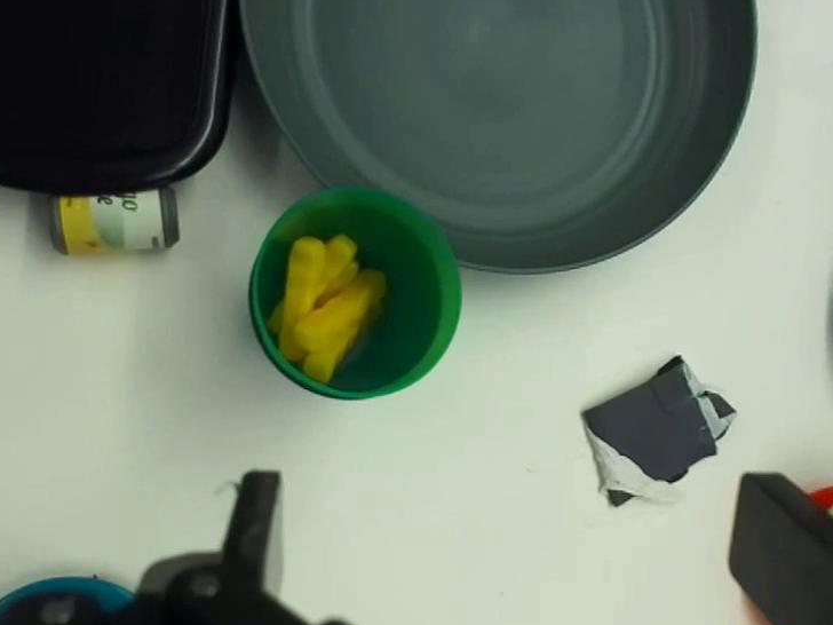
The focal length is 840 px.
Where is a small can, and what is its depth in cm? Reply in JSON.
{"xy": [114, 222], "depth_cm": 35.7}
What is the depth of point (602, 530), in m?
0.421
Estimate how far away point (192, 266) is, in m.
0.387
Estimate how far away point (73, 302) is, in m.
0.377
